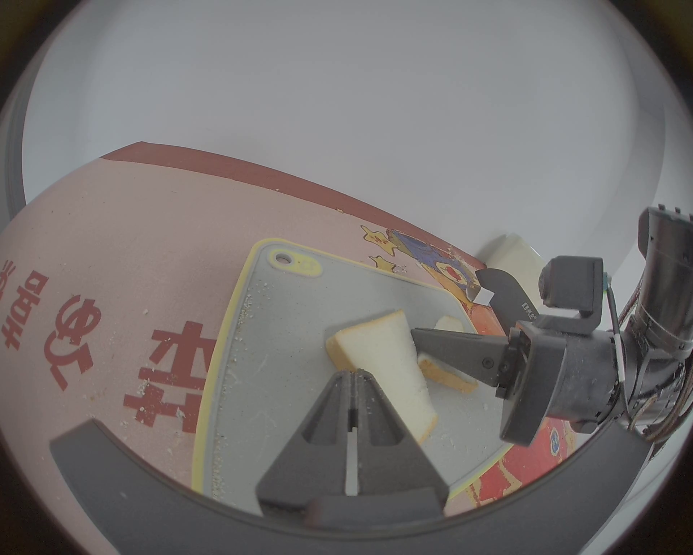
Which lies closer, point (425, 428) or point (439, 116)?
point (425, 428)

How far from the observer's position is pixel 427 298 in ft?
0.662

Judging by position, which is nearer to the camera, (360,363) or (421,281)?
(360,363)

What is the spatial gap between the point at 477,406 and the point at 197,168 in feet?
1.365

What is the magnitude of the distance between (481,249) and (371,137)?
0.497 m

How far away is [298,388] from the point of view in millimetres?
83

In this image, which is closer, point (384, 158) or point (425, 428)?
point (425, 428)

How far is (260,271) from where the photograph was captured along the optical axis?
126 mm

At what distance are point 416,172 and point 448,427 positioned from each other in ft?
1.384

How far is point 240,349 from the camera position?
8.4 cm

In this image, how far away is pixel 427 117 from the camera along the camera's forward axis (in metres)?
0.283

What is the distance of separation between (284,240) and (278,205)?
80 millimetres

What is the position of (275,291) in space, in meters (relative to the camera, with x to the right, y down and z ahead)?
(-0.045, 0.010, 0.120)

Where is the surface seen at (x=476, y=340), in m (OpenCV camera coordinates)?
(0.080, 0.039, 0.096)

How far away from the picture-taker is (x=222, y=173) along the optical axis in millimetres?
219

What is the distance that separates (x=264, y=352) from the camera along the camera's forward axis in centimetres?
8.9

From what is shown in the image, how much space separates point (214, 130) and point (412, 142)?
0.370 m

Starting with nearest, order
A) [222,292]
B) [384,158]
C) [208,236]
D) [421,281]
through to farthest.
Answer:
[222,292], [208,236], [421,281], [384,158]

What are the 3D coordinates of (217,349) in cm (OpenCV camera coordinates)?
(-6.1, 3.5, 7.8)

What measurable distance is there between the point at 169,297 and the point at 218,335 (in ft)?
0.132

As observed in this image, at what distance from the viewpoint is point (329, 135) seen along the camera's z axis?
0.953ft

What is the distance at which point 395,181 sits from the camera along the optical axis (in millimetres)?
365

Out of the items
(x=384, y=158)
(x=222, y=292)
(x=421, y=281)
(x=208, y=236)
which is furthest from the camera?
(x=384, y=158)
